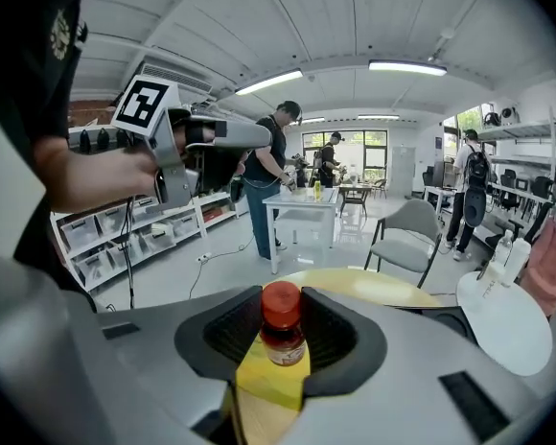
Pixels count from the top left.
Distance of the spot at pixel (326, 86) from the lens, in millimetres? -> Roughly 2393 millimetres
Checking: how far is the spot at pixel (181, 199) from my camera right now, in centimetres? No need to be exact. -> Roughly 16 centimetres
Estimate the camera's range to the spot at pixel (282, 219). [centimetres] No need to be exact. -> Roughly 137 centimetres
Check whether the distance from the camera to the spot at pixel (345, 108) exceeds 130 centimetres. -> Yes
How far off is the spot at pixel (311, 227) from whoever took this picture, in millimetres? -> Roughly 1190 millimetres
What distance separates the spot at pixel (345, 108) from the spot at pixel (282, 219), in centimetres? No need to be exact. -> Roughly 394 centimetres
